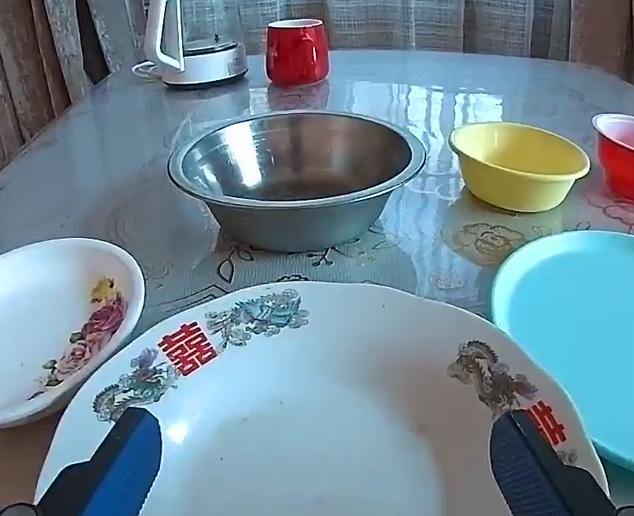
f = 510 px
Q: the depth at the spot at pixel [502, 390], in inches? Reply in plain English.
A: Looking through the camera, the spot at pixel [502, 390] is about 7.5 in away.
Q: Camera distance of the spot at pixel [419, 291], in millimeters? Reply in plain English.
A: The spot at pixel [419, 291] appears at a camera distance of 295 mm.
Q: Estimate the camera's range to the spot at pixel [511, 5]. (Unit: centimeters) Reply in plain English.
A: Seen from the camera, the spot at pixel [511, 5] lies at a depth of 106.9 cm.
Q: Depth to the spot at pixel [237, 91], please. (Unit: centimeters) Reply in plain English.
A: Seen from the camera, the spot at pixel [237, 91] lies at a depth of 68.5 cm.
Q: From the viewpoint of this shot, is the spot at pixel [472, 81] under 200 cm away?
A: yes
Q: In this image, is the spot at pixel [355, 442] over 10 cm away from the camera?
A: yes
